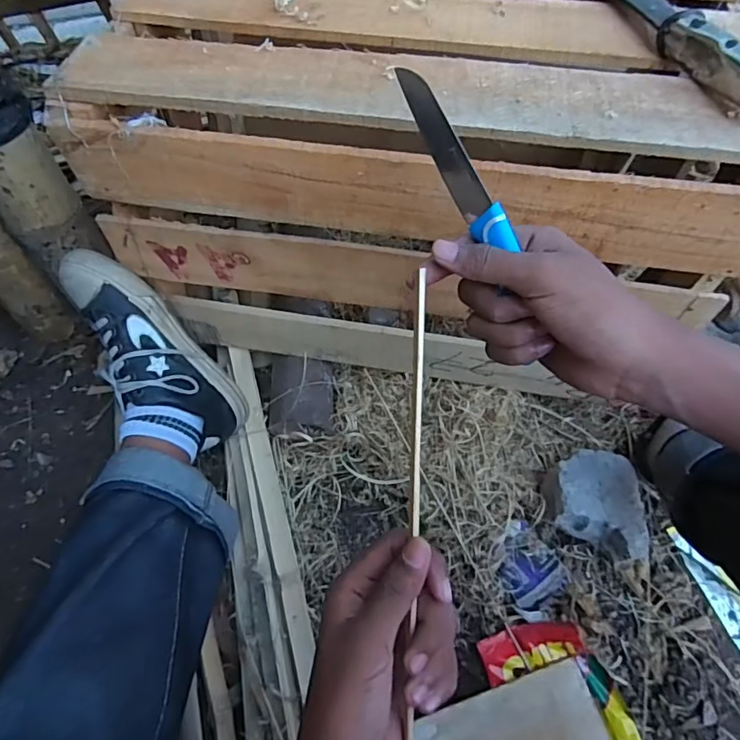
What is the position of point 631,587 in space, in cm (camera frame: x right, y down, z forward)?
(29.6, 24.1, 64.5)

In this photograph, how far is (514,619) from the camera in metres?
0.617

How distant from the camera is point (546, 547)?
25.50 inches

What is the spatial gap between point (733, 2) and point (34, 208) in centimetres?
74.4

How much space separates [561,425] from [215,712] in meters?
0.504

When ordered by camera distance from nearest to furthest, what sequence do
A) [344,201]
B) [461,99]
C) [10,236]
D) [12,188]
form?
[461,99], [344,201], [12,188], [10,236]

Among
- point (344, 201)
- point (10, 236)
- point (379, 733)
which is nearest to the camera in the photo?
point (379, 733)

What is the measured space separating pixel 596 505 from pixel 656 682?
7.34 inches

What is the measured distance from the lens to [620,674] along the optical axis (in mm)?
613

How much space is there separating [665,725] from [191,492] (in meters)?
0.537

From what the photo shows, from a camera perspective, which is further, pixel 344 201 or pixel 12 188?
pixel 12 188

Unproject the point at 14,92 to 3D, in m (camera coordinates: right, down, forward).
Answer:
(-0.349, -0.274, 0.483)

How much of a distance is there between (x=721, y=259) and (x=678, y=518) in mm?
244

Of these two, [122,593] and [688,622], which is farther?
[688,622]

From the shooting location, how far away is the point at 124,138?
391 millimetres

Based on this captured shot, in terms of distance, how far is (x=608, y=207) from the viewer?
393 millimetres

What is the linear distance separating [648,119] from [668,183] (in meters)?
0.050

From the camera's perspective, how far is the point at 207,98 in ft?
1.240

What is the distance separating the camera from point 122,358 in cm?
55.6

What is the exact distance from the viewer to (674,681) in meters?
0.608

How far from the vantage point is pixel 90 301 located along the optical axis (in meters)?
0.554

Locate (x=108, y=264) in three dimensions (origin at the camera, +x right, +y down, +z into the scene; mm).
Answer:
(-282, -117, 553)

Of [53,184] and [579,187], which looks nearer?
[579,187]
